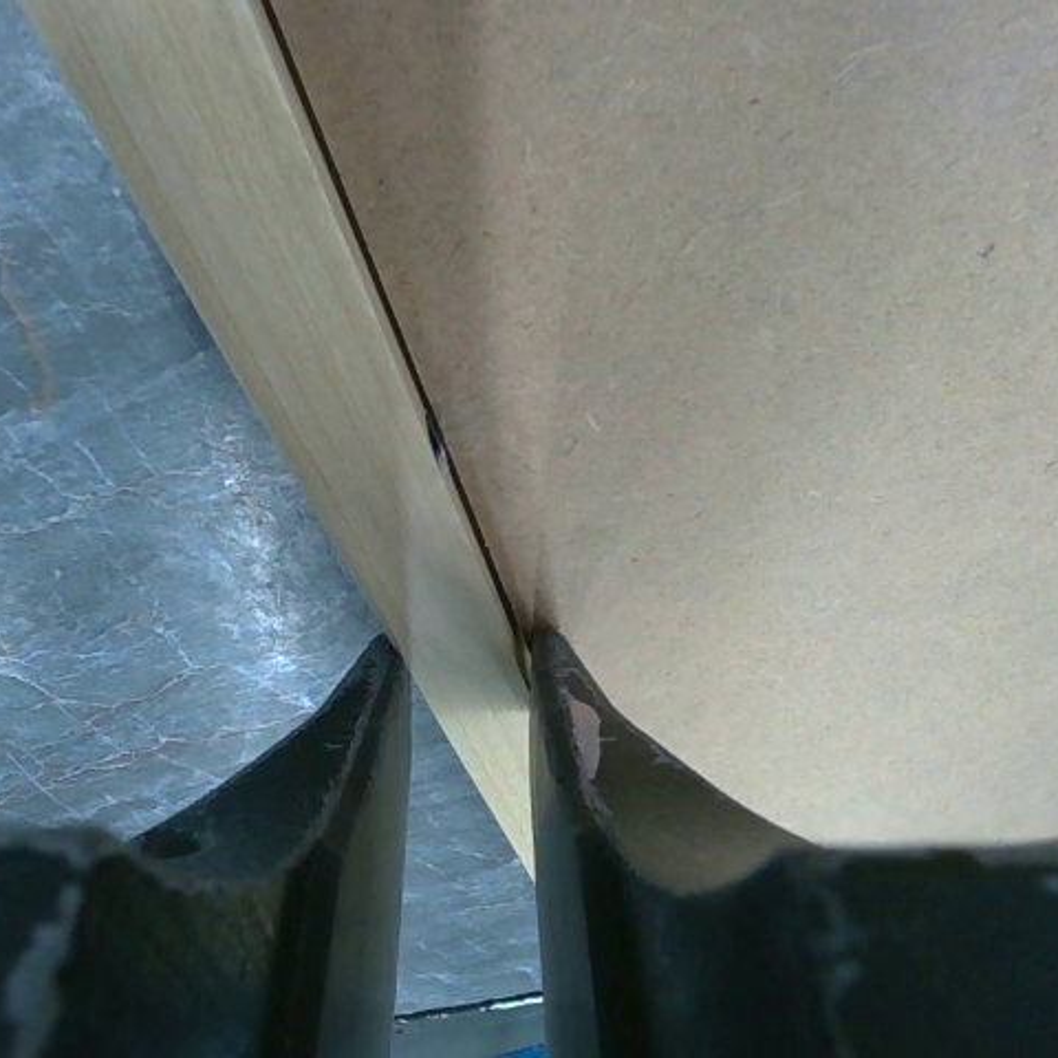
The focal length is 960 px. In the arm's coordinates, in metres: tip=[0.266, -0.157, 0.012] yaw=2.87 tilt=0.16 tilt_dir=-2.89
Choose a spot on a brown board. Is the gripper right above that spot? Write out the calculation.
Brown board: pixel (889, 287)
Where the gripper would land: (465, 635)
Gap right in the image ~ 0.051 m
Gap up in the image ~ 0.060 m
Image right, in the arm's axes = (cos(yaw), sin(yaw)) = (cos(2.87), sin(2.87)) = (-0.963, 0.268)
Image up, in the arm's axes = (-sin(yaw), cos(yaw)) = (-0.268, -0.963)
Move = gap right * image right + gap up * image up = 0.051 * (-0.963, 0.268) + 0.060 * (-0.268, -0.963) = (-0.065, -0.044) m
Target = tip + move = (0.266, -0.157) + (-0.065, -0.044) = (0.201, -0.201) m
Distance to move = sqrt((-0.065)**2 + (-0.044)**2) = 0.078 m
Lined up (within 0.02 m)? 0.078 >= 0.02, so no
